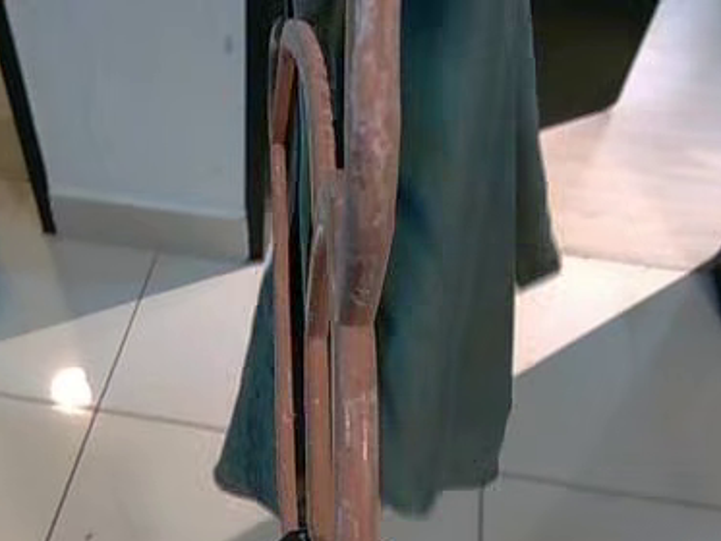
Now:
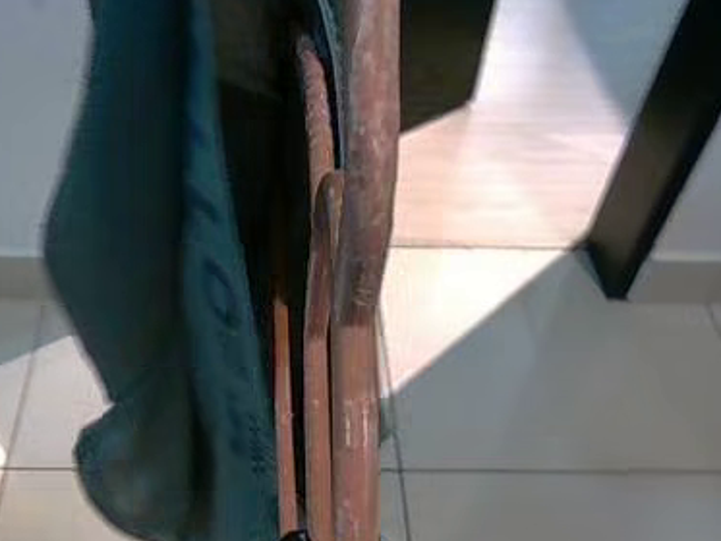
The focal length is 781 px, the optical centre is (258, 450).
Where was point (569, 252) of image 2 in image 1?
[693, 274]
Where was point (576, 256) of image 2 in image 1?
[701, 279]
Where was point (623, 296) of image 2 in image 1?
out of view
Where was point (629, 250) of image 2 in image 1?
out of view
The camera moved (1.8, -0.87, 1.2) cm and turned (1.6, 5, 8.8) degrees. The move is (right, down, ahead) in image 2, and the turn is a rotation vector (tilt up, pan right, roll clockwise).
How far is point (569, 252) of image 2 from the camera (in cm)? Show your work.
Match in image 1: (693, 274)
Lens distortion: small
Without the rotation = (693, 274) rotated by (-1.6, -5, -8.8) degrees = (577, 247)
Parallax in x = 577 - 569 = 8 px, too small to triangulate
Depth ≈ 123.8 cm
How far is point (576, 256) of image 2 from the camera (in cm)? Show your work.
Match in image 1: (701, 279)
Lens distortion: small
Without the rotation = (701, 279) rotated by (-1.6, -5, -8.8) degrees = (585, 251)
Parallax in x = 585 - 576 = 9 px, too small to triangulate
Depth ≈ 123.2 cm
